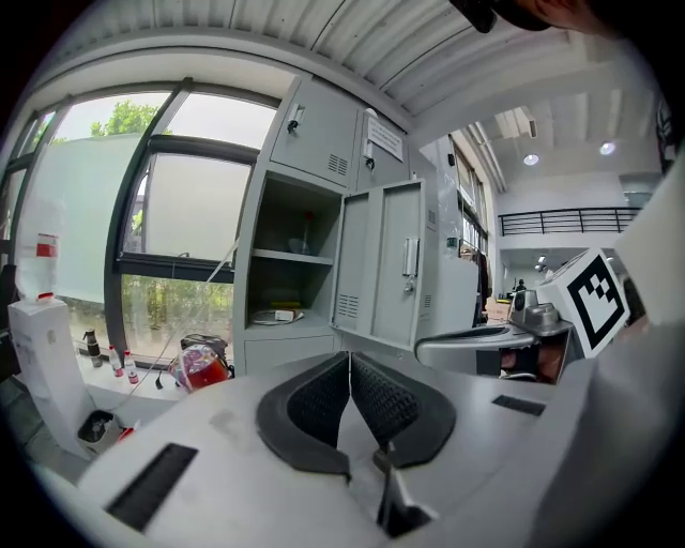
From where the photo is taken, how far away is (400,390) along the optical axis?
6.2cm

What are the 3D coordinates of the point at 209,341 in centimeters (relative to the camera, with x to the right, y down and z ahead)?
(-80.0, 40.4, 74.4)

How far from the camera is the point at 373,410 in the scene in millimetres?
76

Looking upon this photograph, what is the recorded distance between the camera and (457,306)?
935 mm

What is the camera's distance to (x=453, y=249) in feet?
2.893

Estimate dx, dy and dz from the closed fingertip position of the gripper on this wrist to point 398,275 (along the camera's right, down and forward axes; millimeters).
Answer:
(123, -48, 274)

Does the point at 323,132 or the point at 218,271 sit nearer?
the point at 323,132

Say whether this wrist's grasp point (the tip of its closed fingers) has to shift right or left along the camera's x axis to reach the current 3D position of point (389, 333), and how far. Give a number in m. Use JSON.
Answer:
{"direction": "right", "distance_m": 0.101}

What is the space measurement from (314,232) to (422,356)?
0.668m

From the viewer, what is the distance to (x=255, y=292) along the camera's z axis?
717 millimetres

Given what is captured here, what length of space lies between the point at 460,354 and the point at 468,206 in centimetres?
439.0

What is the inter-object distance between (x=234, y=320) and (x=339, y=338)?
31.1 centimetres

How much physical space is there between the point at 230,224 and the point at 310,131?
838 millimetres

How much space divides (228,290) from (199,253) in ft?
1.042

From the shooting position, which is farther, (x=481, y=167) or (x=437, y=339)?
(x=481, y=167)

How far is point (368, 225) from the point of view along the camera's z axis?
428mm

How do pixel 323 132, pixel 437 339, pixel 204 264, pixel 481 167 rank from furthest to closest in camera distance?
pixel 481 167, pixel 204 264, pixel 323 132, pixel 437 339

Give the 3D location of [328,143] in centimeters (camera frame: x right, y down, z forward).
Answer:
(-5.7, -43.0, 45.0)

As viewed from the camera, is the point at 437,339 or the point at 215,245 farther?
the point at 215,245

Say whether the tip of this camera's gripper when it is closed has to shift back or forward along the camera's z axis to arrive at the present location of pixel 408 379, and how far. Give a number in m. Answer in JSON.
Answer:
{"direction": "back", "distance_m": 0.043}

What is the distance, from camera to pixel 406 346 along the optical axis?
337 millimetres

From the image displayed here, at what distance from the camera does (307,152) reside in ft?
1.365

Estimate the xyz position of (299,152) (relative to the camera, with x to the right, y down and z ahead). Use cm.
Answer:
(-13.6, -35.8, 40.2)

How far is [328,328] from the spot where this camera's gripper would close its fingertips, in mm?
388

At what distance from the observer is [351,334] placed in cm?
51.9

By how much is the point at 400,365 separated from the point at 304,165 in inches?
20.50

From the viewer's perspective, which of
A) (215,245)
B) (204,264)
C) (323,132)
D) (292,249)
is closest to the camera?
(323,132)
